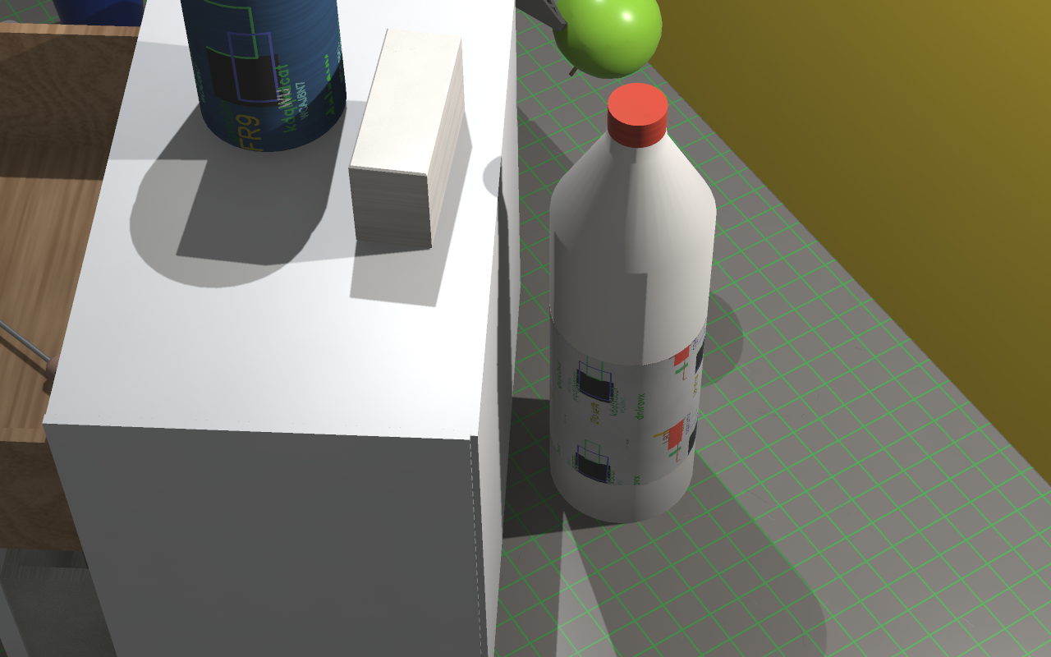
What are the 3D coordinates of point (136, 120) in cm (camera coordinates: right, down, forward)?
(-20.6, -11.1, 111.1)

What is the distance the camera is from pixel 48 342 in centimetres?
117.6

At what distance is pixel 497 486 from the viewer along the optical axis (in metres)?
1.180

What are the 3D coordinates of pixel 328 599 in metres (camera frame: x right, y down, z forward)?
(-0.103, 0.142, 1.097)

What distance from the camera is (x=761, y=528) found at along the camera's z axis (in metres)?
1.254

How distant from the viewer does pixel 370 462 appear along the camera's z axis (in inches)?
39.25

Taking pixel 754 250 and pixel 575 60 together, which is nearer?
pixel 575 60

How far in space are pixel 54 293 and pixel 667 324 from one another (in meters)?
0.355

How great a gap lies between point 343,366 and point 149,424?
0.096 m

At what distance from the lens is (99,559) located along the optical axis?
3.538 ft

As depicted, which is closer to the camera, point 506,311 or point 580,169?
point 580,169

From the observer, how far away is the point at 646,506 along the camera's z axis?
1247 mm

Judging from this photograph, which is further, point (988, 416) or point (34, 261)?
point (988, 416)

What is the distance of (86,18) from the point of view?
4.692 feet

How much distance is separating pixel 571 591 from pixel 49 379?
12.76 inches

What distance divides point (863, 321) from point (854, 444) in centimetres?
9.9

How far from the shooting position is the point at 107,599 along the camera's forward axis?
1.109 meters
